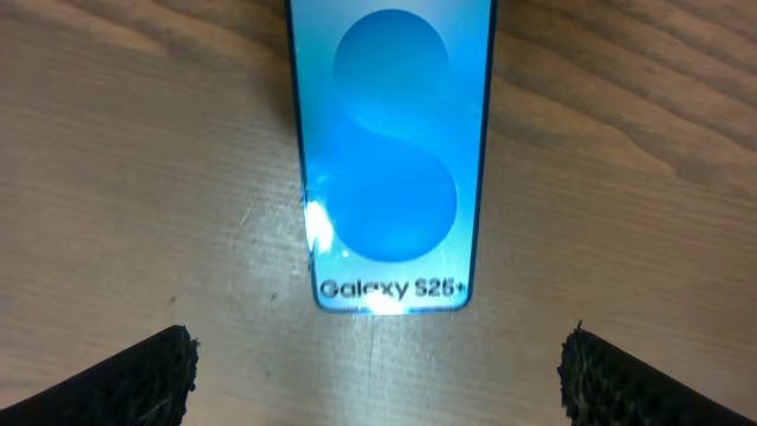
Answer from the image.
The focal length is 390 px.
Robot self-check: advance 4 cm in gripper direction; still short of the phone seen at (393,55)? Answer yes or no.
yes

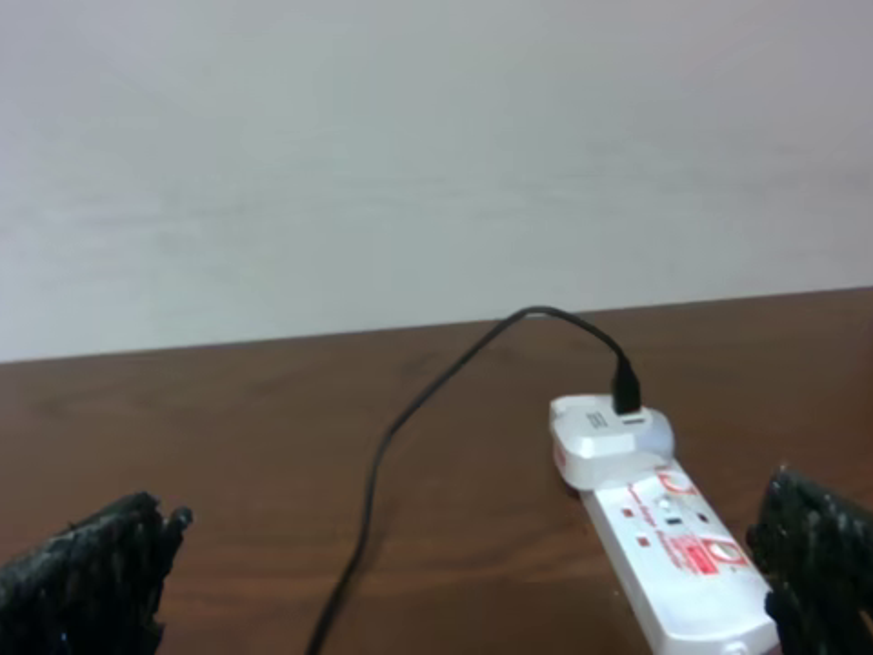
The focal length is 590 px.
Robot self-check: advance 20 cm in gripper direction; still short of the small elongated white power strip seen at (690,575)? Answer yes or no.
no

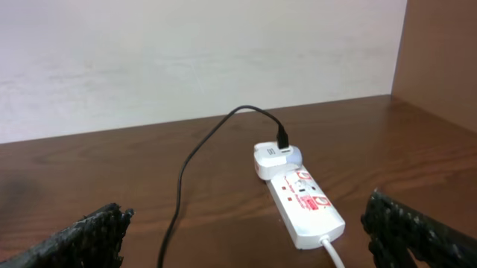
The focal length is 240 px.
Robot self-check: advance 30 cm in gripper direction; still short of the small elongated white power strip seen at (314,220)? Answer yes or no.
no

